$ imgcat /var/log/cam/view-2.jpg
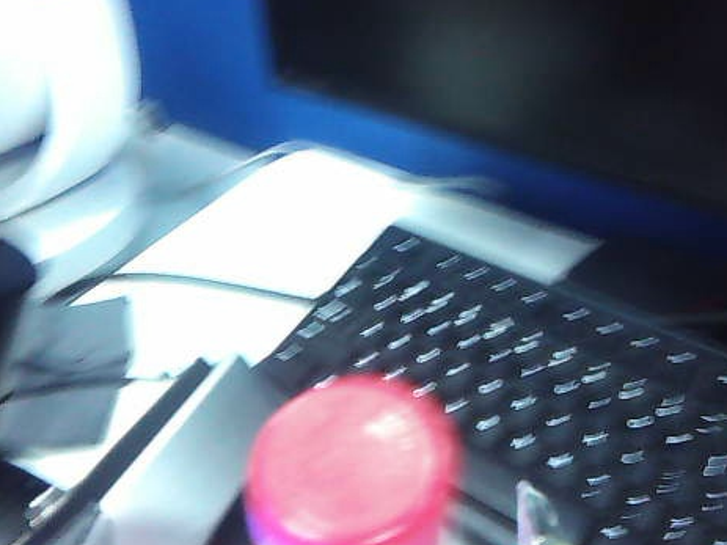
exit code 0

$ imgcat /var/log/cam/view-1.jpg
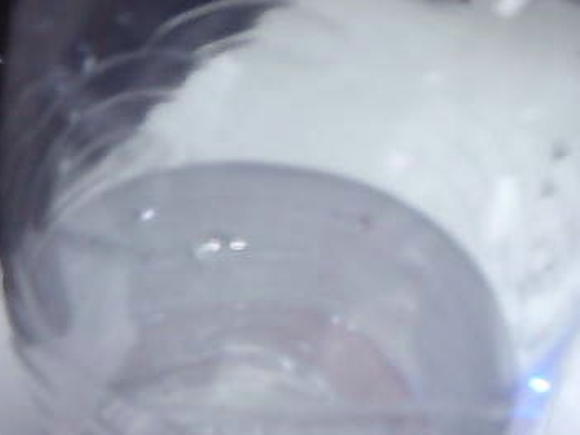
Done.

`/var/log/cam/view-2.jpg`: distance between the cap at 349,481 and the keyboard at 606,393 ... 10.8 inches.
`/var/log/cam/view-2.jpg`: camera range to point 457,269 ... 17.2 inches.
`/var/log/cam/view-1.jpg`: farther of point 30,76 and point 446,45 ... Point 446,45.
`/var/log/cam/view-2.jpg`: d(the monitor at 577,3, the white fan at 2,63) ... 13.8 inches.
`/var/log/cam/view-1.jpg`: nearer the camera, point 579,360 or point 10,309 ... Point 10,309.
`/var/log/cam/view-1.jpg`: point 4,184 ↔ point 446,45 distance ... 8.7 inches.
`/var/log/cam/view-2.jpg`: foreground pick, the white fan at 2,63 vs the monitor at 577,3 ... The monitor.
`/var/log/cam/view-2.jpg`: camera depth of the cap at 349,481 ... 4.9 inches.
